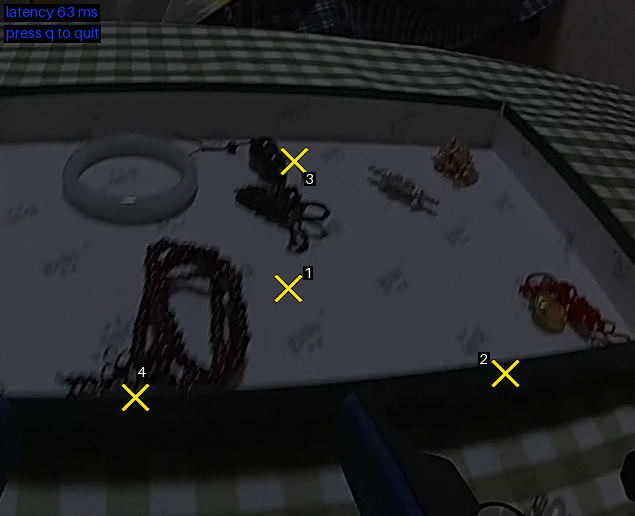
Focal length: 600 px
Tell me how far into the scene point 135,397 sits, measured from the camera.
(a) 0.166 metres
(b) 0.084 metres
(a)
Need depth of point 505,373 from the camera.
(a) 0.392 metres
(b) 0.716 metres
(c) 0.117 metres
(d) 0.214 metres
(d)
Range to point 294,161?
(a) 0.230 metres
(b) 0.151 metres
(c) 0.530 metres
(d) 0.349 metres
(d)
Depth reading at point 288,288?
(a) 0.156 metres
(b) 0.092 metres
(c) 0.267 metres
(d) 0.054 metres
(c)
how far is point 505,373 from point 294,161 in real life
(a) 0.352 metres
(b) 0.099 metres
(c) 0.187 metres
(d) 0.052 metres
(c)
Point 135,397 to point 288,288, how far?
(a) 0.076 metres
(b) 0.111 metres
(b)
